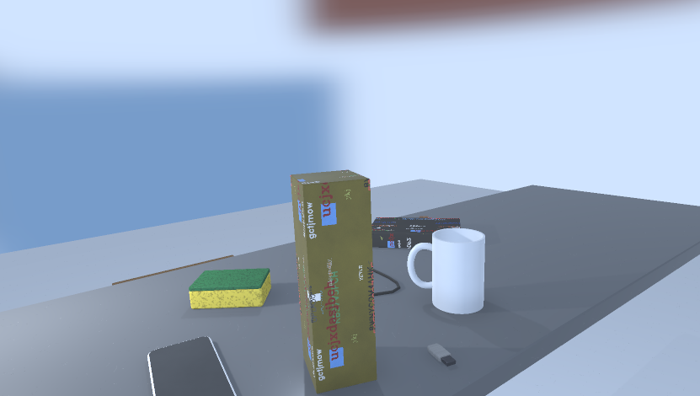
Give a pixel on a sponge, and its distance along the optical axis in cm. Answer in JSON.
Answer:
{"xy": [230, 288], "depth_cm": 64.3}

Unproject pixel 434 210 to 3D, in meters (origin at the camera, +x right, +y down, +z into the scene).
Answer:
(0.238, 0.035, 1.200)

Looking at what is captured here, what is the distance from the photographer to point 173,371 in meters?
0.481

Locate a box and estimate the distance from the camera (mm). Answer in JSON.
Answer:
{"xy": [408, 231], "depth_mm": 893}

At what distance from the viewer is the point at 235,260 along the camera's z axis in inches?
33.85

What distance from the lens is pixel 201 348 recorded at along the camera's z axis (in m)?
0.526

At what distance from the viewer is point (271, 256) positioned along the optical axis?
2.871 ft

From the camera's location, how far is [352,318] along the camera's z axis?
0.439 meters

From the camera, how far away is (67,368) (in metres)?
0.511

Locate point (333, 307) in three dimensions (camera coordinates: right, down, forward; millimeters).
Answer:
(-16, 110, 431)

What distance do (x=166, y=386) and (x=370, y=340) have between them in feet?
0.730

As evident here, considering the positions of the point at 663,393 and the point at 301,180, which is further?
the point at 663,393

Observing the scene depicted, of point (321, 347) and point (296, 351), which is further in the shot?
point (296, 351)

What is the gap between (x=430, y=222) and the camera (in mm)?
950

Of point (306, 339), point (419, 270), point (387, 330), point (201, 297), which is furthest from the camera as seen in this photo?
point (419, 270)

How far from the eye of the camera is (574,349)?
6.628ft

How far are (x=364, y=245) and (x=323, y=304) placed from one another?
7.1 centimetres

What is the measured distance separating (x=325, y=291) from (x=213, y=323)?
0.262 meters

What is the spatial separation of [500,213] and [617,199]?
39.0cm

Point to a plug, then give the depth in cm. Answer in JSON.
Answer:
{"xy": [440, 354], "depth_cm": 49.2}
